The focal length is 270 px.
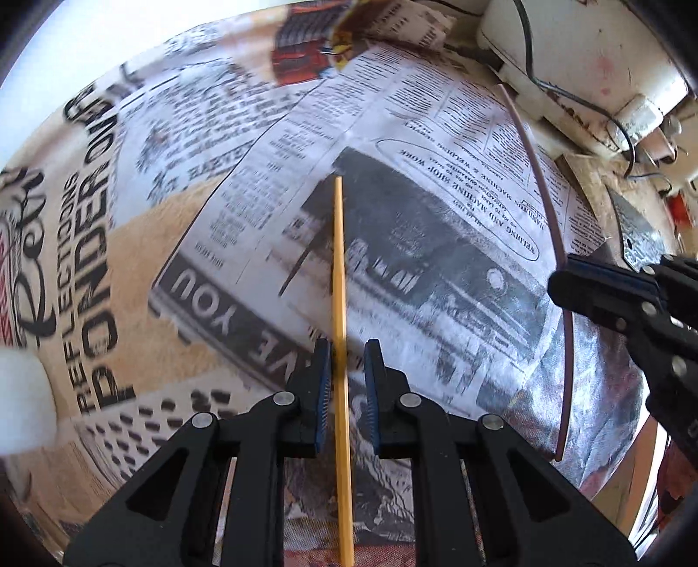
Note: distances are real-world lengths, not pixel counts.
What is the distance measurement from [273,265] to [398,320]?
6.9 cm

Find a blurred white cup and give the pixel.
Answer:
(22,397)

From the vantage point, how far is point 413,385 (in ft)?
0.412

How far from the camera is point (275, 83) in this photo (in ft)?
0.544

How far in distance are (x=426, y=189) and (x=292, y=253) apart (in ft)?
0.287

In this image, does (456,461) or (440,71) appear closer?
(456,461)

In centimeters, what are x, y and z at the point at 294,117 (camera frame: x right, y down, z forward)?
(-3.8, -11.3, 15.8)

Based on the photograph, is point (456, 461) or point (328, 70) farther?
point (328, 70)

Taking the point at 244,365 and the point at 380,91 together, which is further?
the point at 380,91

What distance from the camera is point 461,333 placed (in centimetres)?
13.5

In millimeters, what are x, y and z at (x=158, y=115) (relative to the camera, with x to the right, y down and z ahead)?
(-163, -141, 151)

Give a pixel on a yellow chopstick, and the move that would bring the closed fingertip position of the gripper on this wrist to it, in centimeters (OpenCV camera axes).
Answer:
(339,271), offset (-0.5, -4.0, -0.1)

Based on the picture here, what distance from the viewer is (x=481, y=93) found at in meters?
0.191

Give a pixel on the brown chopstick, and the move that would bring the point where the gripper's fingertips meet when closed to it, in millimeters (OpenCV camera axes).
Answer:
[550,210], offset (100, -70, -28)

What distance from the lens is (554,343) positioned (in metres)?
0.139

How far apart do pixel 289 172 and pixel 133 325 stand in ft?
0.426

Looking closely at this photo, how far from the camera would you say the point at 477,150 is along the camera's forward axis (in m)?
0.167

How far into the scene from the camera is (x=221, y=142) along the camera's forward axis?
0.484 feet

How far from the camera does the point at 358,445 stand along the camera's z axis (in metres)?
0.116

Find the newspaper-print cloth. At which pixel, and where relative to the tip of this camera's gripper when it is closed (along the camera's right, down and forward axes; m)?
(218, 210), offset (-0.075, -0.075, 0.006)

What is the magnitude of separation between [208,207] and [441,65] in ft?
0.846
